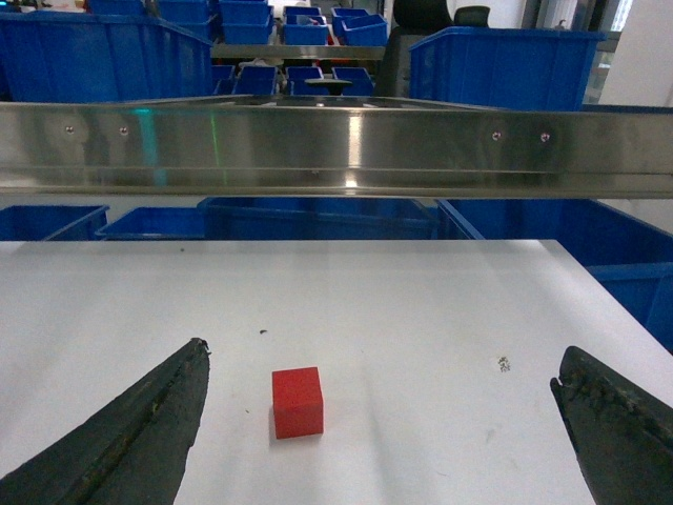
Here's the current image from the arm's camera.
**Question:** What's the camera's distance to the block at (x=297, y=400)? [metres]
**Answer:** 0.292 metres or so.

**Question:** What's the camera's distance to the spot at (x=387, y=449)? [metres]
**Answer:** 0.298 metres or so.

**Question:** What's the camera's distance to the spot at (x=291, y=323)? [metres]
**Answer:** 0.416 metres or so.

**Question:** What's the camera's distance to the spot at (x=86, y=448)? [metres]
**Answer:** 0.067 metres or so.

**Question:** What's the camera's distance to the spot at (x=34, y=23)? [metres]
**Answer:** 0.819 metres or so.

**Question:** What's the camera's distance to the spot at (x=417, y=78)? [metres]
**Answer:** 1.098 metres or so.

